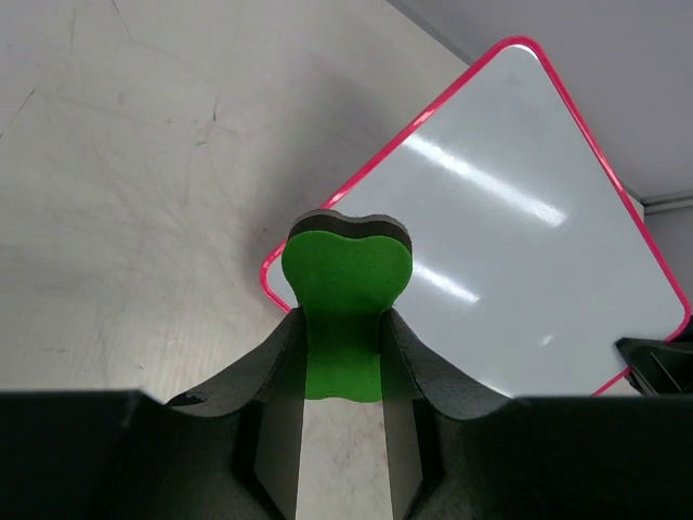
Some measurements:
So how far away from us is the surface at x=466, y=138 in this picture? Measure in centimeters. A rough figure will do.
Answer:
32 cm
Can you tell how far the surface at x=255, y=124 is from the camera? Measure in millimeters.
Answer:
376 mm
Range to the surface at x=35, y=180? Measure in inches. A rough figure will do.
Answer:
11 in
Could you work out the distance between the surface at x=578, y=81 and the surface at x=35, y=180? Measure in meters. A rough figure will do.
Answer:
0.64 m
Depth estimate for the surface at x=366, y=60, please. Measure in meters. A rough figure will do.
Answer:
0.46 m
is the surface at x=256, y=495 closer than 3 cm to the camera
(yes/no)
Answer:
no
